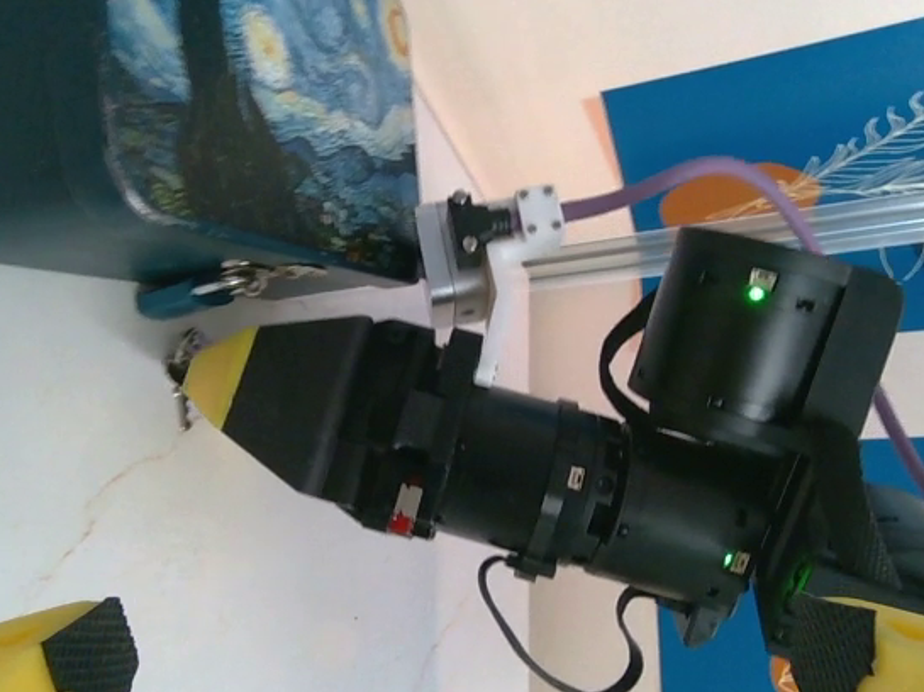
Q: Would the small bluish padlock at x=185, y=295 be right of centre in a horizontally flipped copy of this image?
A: Yes
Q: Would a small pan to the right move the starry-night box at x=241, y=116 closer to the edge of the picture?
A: Yes
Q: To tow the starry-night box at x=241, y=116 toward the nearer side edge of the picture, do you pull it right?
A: No
